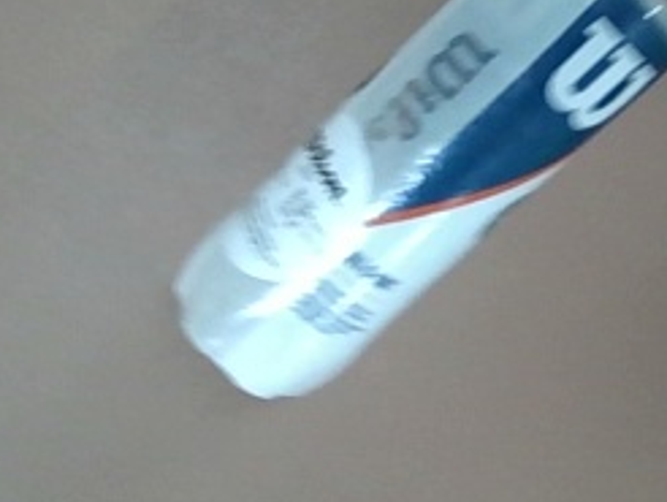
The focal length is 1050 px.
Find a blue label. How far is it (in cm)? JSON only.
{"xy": [611, 50], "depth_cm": 35.3}
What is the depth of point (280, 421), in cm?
47.5
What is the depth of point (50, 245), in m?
0.46
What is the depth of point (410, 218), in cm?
37.2
